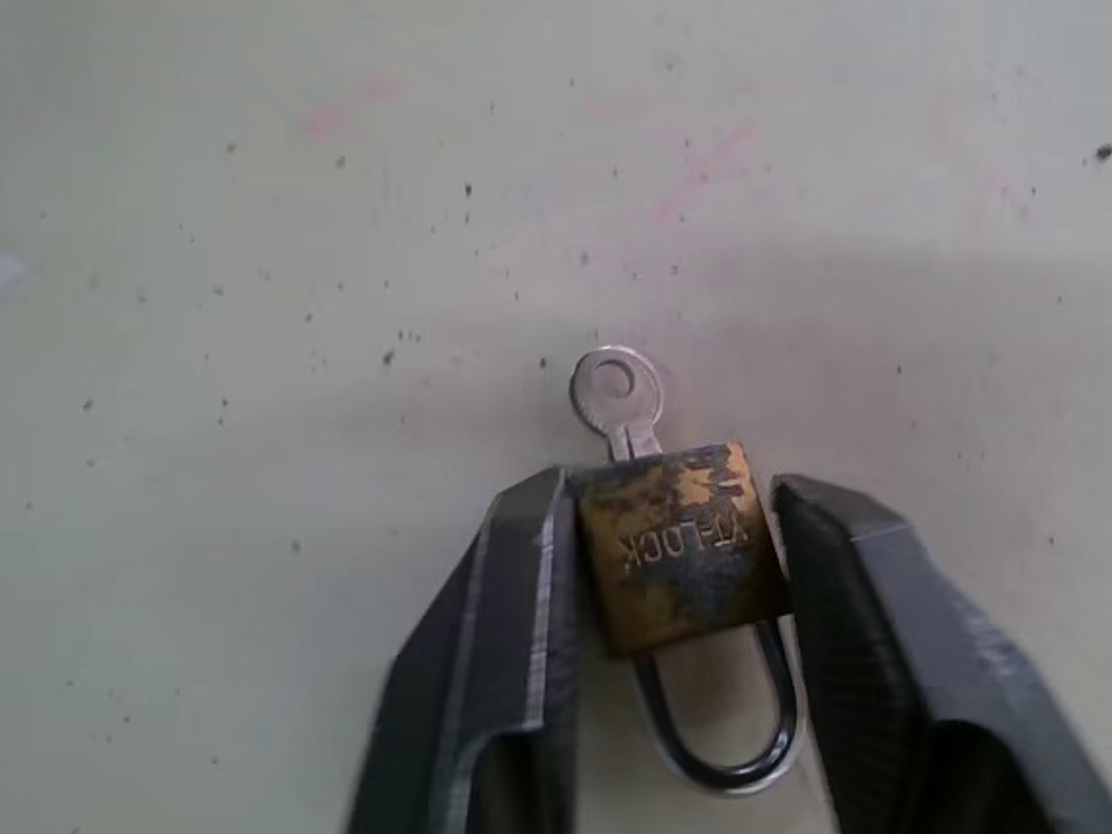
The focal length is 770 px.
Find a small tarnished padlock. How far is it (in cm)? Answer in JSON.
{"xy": [678, 536], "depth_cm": 9.5}
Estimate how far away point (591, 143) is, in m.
0.125
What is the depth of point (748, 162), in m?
0.127
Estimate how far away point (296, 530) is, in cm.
10.6
